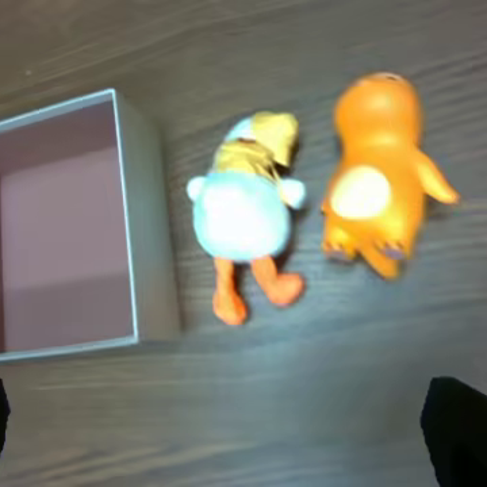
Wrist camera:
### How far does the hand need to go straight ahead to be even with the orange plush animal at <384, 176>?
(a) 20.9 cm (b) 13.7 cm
a

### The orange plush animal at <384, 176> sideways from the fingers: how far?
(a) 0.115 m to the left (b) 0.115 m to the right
b

